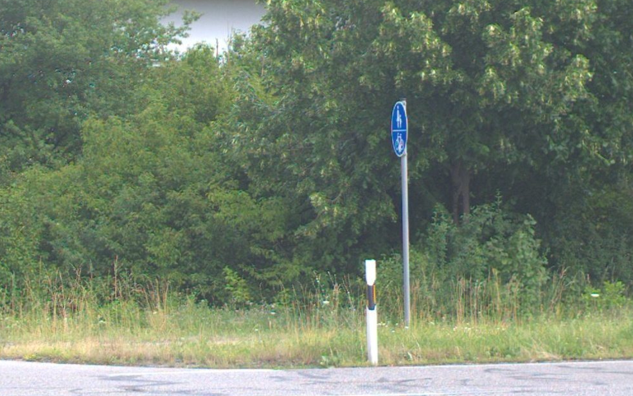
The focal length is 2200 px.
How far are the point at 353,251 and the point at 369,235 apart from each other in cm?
135

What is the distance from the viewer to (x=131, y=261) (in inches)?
1269

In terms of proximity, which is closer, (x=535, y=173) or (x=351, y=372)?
(x=351, y=372)

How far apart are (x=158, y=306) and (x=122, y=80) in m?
7.82

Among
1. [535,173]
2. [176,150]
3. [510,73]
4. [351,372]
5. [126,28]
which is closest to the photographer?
[351,372]

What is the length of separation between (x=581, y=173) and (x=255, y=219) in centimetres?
461

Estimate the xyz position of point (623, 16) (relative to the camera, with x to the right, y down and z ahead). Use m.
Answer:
(4.11, -2.41, 29.60)

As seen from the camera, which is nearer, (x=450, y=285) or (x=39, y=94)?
(x=450, y=285)

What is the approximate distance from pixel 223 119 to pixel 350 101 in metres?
7.23

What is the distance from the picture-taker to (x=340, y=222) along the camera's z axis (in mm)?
30184

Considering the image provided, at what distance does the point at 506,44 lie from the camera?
2921cm

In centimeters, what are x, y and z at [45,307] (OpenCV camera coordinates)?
(-393, 157, 3177)

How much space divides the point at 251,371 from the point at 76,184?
13770 mm

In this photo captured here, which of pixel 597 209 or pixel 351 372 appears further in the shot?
pixel 597 209

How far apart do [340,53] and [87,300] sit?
19.3 feet

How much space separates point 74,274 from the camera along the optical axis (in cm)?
3224

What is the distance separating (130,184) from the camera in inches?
1303

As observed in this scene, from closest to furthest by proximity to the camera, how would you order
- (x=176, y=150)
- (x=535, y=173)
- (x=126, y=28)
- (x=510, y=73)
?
(x=510, y=73) < (x=535, y=173) < (x=176, y=150) < (x=126, y=28)

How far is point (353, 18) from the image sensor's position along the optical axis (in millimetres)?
30503

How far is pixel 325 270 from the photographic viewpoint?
3081 cm

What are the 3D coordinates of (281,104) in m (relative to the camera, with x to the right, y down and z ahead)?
(-0.52, -1.39, 32.96)

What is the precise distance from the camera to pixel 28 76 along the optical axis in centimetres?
3590

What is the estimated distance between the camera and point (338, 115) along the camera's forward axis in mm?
29573
